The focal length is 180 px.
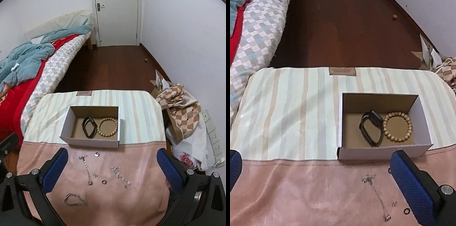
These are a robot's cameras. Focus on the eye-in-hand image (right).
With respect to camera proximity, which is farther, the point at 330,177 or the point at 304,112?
the point at 304,112

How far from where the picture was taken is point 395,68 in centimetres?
118.0

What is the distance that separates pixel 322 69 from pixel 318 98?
4.22 inches

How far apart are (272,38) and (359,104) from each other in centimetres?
43.7

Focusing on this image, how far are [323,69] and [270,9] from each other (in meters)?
0.484

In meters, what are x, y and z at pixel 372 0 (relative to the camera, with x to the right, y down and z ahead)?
(0.388, -1.296, 1.817)

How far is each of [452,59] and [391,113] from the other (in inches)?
28.79

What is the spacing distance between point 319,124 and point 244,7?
696 millimetres

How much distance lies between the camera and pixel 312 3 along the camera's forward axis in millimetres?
1711

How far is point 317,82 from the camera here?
0.460m

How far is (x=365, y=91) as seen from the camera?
458mm

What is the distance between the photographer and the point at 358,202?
0.312m

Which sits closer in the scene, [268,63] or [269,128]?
[269,128]

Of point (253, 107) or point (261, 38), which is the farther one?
point (261, 38)

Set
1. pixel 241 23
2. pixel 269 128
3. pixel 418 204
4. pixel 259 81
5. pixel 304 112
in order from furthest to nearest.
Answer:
pixel 241 23
pixel 259 81
pixel 304 112
pixel 269 128
pixel 418 204

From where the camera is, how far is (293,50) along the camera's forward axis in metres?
1.219

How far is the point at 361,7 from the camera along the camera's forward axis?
169.4cm

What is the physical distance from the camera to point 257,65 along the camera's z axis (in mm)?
501

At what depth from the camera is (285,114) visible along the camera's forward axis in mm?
400

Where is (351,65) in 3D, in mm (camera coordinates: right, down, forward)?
(59, -303, 1159)

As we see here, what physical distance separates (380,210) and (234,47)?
0.610 metres

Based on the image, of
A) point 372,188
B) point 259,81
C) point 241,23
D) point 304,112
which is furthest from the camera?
point 241,23

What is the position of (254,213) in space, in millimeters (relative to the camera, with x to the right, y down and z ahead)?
(-155, 193, 274)
